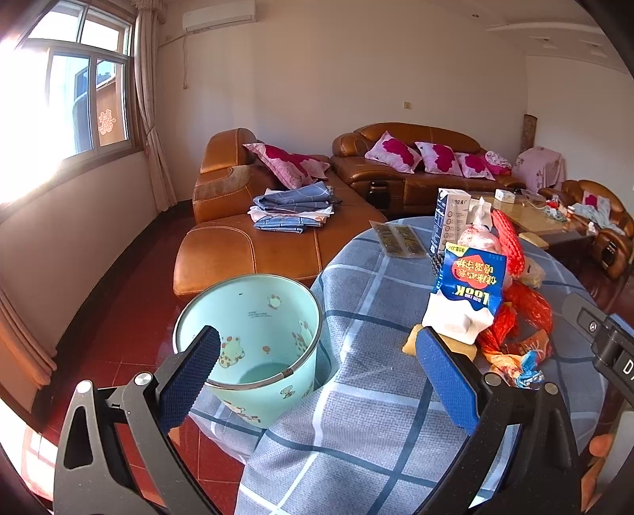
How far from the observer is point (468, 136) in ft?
8.478

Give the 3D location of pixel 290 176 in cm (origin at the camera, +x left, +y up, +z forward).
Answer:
(16.8, 53.2, 148.7)

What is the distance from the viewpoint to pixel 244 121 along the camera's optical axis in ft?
7.415

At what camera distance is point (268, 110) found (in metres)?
2.248

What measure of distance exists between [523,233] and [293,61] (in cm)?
261.7

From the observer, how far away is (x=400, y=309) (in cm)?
32.0

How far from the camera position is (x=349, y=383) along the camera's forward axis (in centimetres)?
23.0

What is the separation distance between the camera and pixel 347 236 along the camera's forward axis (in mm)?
1012

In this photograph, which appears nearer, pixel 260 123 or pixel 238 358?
pixel 238 358

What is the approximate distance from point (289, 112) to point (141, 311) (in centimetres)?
234.3

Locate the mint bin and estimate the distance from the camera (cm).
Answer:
(253, 329), 46.3 cm

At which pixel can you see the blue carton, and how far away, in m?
[471,285], 0.216 m

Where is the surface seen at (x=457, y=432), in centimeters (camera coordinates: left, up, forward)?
(-13.3, -16.3, 16.1)

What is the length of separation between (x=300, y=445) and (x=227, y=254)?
829 mm

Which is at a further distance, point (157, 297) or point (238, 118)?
point (238, 118)

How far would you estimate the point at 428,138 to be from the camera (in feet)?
7.576

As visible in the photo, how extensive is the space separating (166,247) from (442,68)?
149.41 inches

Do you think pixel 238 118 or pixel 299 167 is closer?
pixel 299 167

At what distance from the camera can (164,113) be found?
1.959 metres
